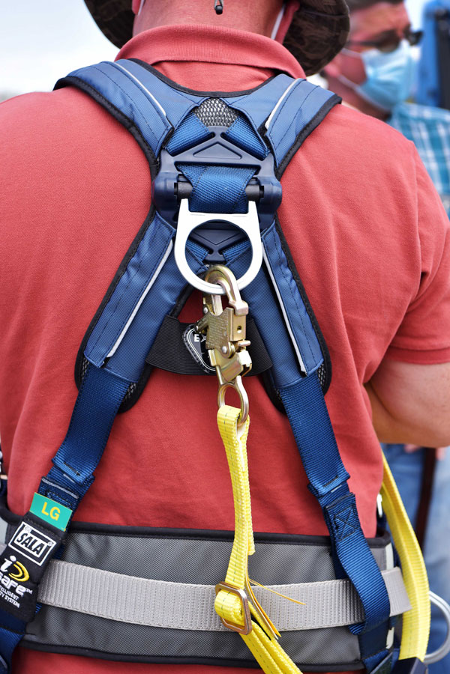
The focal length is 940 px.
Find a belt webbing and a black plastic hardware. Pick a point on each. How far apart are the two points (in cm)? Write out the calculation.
Belt webbing: at (201, 600), depth ≈ 78.5 cm
Black plastic hardware: at (216, 156), depth ≈ 75.1 cm
Gap in the image plane ≈ 36.6 cm
Depth gap = 78.5 - 75.1 = 3.4 cm
Distance = √(gap in the image plane² + depth gap²) = √(36.6² + 3.4²) = 36.8 cm
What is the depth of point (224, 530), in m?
0.807
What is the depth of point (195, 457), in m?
0.798
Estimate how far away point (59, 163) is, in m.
0.766
